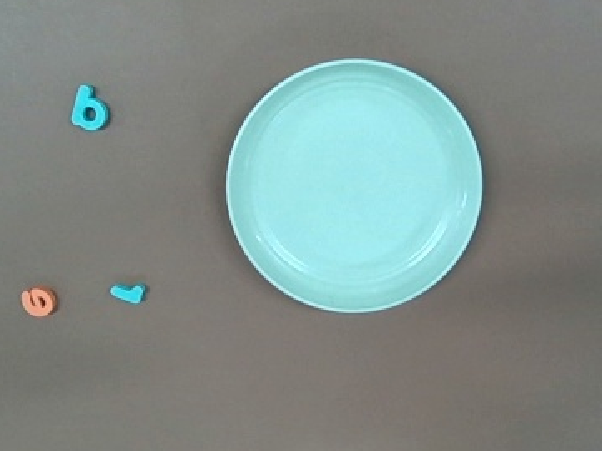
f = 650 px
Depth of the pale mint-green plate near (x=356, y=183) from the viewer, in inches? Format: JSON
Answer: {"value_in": 20.5}
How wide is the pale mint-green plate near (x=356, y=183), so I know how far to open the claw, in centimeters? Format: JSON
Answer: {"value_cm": 19.8}
